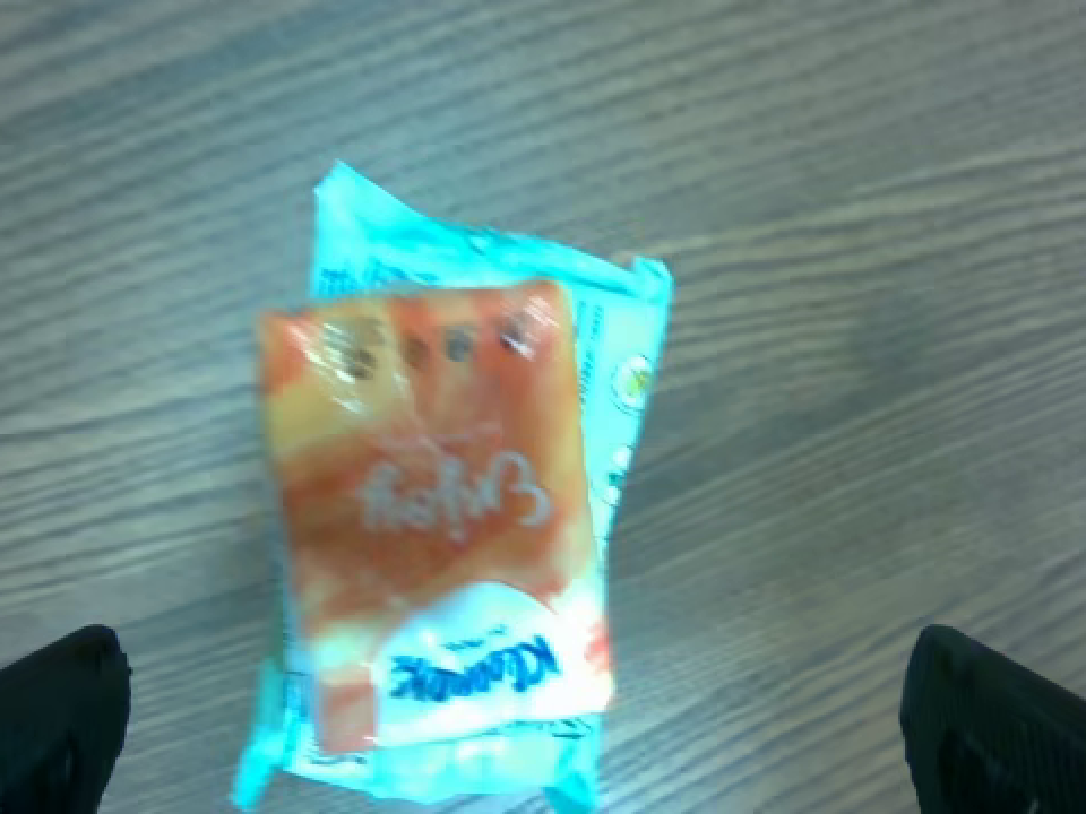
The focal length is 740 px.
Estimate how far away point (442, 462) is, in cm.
11.8
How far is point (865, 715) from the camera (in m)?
0.280
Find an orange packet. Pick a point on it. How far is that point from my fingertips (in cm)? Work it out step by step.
Where the fingertips would meet: pixel (495, 669), depth ≈ 9.5 cm
Orange packet: pixel (417, 385), depth ≈ 11.6 cm
Ahead = object depth - fingertip depth = 11.6 - 9.5 = 2.1 cm
Right of the fingertips ≈ -1.3 cm
Down from the fingertips ≈ -3.7 cm
Total distance = sqrt(ahead^2 + right^2 + down^2) = sqrt(2.1^2 + (-1.3)^2 + (-3.7)^2) = 4.4 cm
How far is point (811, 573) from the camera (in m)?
0.274
